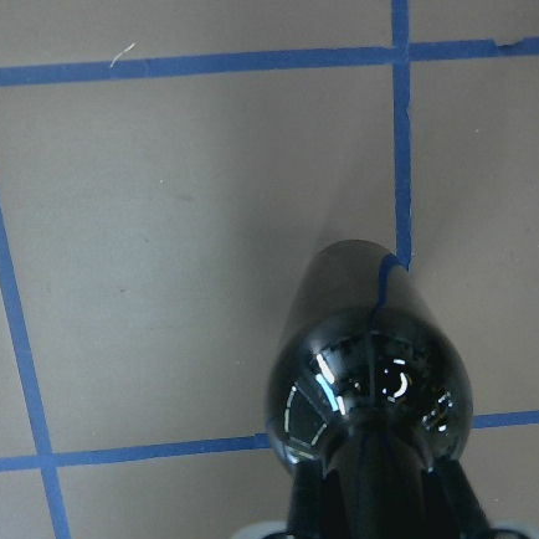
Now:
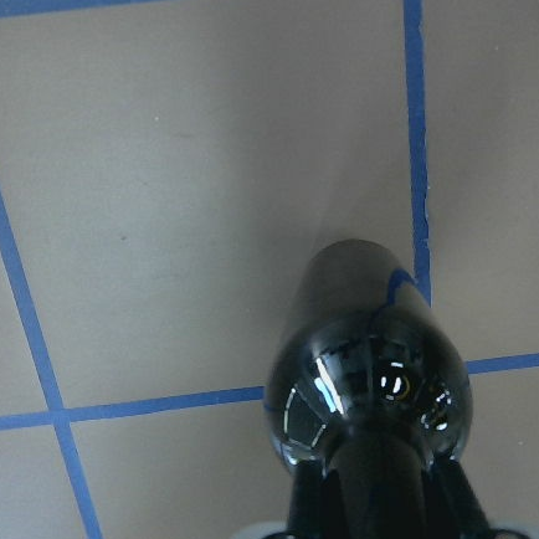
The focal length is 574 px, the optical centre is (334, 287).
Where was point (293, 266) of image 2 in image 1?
[283, 322]
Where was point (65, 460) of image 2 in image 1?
[49, 504]
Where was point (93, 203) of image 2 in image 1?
[96, 256]
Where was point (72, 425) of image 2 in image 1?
[59, 470]
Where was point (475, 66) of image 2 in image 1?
[457, 145]
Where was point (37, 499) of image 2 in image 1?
out of view
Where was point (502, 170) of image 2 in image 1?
[481, 240]
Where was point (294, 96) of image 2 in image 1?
[291, 166]
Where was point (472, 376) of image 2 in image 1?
hidden
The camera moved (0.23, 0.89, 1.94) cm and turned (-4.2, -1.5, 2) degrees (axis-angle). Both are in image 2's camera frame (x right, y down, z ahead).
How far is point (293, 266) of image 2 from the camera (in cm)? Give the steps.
Same point in image 1: (283, 322)
Lens distortion: small
Without the rotation = (283, 322) rotated by (4.2, 1.5, -2) degrees = (299, 281)
Shift in y = 281 - 266 = 15 px
Pixels from centre = 281 - 287 = -6 px
Depth = (focal length · move down - pixels from centre · move ahead) / shift = (574 · 0.89 - (-6) · 1.94) / 15 = (510.86 - (-11.64)) / 15 = 522.5 / 15 = 34.8 cm
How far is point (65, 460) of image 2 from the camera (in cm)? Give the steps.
Same point in image 1: (49, 504)
Lens distortion: small
Without the rotation = (49, 504) rotated by (4.2, 1.5, -2) degrees = (81, 464)
Shift in x = 81 - 65 = 16 px
Pixels from centre = 81 - 334 = -253 px
Depth = (focal length · move right - pixels from centre · move ahead) / shift = (574 · 0.23 - (-253) · 1.94) / 16 = (132.02 - (-490.82)) / 16 = 622.84 / 16 = 38.9 cm
